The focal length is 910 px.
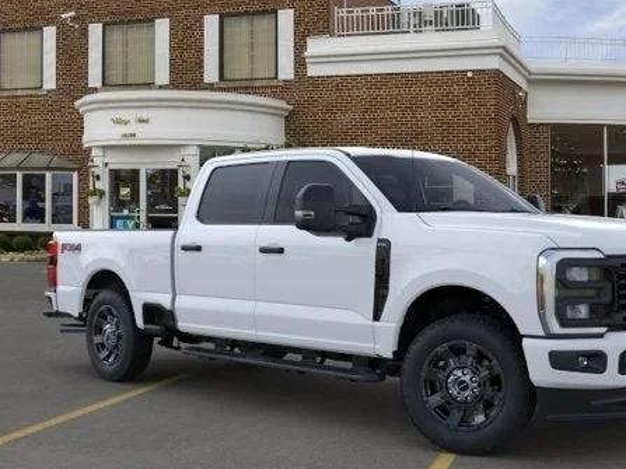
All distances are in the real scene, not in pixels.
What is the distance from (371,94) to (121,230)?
14506mm

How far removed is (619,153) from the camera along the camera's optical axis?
2417 cm

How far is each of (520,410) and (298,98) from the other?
18578 mm

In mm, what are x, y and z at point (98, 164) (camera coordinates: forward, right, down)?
(23029, -5319, -1742)

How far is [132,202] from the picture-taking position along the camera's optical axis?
2296 centimetres

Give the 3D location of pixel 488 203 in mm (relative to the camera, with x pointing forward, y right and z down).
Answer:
(6876, 1327, -234)

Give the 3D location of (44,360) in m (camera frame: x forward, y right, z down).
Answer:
(9.64, -2.79, 1.31)

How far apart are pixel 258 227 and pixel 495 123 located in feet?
48.5

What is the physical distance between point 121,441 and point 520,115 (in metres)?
18.6

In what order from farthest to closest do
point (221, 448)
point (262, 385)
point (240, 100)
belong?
point (240, 100) > point (262, 385) > point (221, 448)

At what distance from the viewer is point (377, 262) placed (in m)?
6.18

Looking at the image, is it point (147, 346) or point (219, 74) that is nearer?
point (147, 346)

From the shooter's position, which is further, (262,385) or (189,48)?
(189,48)

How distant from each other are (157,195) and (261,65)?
4.54 m

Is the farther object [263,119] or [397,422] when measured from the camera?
[263,119]

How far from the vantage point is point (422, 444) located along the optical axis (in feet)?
20.0

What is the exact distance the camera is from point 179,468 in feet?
18.3

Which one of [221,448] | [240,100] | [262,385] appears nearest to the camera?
[221,448]

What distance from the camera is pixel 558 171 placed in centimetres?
2447

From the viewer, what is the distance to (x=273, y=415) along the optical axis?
7034mm

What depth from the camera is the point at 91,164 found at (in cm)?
2318

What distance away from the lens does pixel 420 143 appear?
2181 centimetres

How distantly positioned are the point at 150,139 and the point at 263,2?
5043mm
